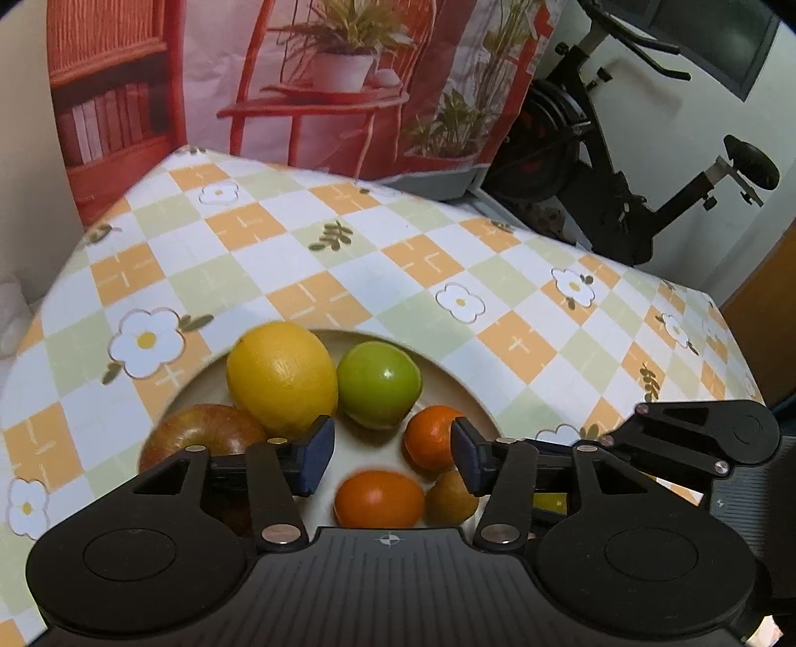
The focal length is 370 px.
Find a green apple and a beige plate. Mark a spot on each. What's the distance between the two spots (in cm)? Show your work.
Green apple: at (379, 382), depth ≈ 18.6 cm
Beige plate: at (360, 448), depth ≈ 20.1 cm
Offset in the image plane ≈ 4.0 cm
Depth offset = 20.1 − 18.6 = 1.5 cm
Total distance = √(offset in the image plane² + depth offset²) = √(4.0² + 1.5²) = 4.3 cm
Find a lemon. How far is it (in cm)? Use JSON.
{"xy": [280, 369], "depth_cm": 16.2}
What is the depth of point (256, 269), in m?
0.27
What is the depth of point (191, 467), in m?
0.08
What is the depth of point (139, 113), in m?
0.39
